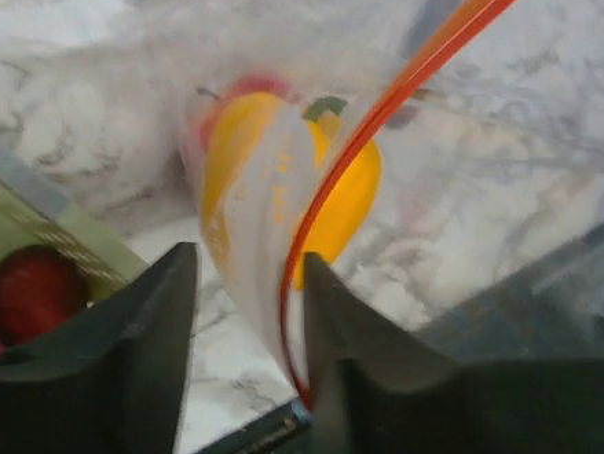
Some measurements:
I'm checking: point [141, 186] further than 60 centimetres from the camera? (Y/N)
N
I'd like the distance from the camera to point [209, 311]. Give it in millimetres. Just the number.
351
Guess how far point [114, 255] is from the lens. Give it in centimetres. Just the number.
22.5
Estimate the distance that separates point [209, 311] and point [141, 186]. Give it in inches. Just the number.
3.7
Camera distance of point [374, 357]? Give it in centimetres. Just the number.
7.7
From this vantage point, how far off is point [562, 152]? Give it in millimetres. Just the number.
613
